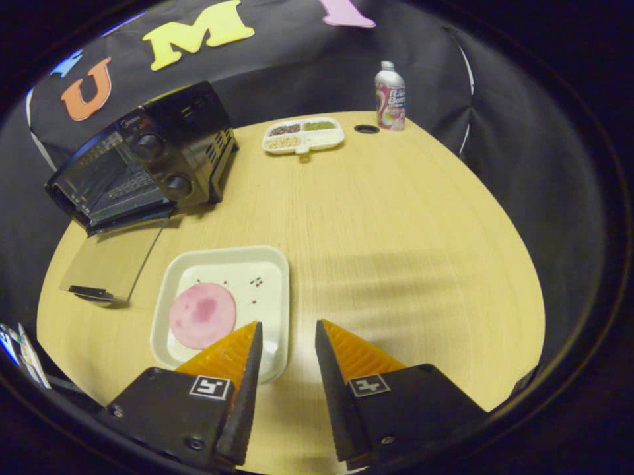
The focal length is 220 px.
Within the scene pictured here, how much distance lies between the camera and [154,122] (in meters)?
0.148

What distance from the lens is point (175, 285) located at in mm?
198

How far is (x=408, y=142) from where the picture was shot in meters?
0.361

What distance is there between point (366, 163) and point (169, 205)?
320 millimetres

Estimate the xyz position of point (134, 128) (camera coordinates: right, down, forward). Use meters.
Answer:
(-0.198, -0.146, 0.140)

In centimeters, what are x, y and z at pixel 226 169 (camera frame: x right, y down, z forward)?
(-16.2, -14.6, 34.8)

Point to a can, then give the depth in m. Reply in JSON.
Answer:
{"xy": [389, 95], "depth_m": 0.322}

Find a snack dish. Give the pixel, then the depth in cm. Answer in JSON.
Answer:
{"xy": [302, 135], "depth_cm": 36.8}

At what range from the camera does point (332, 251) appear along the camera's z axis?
220 mm

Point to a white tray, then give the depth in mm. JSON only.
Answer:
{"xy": [261, 278], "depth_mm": 204}

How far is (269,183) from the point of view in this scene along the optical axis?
30.2 centimetres

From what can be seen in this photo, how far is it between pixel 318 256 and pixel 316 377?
0.134 m

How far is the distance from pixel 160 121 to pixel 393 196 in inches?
12.19

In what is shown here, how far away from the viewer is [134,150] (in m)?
0.157

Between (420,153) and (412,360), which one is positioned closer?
(412,360)

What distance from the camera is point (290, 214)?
0.257 metres

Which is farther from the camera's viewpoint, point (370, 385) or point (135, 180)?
point (135, 180)

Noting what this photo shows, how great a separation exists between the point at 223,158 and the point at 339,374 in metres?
0.366

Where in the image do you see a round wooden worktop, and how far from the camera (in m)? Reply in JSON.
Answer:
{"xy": [387, 218], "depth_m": 0.243}

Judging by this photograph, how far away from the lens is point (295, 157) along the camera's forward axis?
1.132 ft

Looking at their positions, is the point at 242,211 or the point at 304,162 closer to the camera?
the point at 242,211
